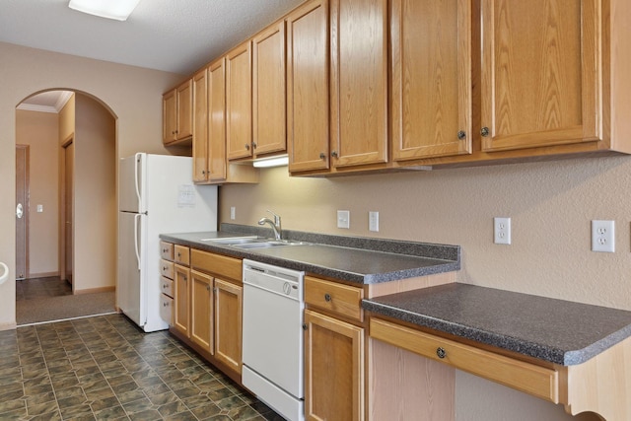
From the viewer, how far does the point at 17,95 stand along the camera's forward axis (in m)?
3.76

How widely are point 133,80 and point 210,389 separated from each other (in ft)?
10.7

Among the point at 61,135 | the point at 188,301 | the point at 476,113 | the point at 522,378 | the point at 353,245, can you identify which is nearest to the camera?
the point at 522,378

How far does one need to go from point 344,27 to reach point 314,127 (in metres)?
0.55

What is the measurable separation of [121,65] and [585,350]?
455cm

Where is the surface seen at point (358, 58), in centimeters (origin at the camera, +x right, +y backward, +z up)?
(21, -208, 76)

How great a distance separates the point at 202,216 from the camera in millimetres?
3971

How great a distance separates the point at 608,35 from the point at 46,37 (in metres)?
4.07

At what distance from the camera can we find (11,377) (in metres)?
2.73

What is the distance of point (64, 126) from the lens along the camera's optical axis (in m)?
5.86

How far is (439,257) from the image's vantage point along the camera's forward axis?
2092 mm

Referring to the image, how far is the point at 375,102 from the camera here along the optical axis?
1994 millimetres

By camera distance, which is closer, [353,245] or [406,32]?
[406,32]

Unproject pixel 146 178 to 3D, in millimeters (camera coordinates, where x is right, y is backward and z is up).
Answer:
(-1456, -3598, 272)

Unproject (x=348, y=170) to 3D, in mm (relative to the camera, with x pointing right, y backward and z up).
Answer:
(174, -2203, 213)

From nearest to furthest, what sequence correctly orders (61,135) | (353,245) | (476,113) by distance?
1. (476,113)
2. (353,245)
3. (61,135)

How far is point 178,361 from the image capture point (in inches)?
119

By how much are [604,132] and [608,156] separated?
0.27m

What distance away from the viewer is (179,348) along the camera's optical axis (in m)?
3.30

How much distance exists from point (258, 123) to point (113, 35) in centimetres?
172

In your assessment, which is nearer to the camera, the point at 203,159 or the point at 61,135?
the point at 203,159

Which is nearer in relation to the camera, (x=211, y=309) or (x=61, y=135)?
(x=211, y=309)

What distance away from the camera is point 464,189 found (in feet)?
6.55
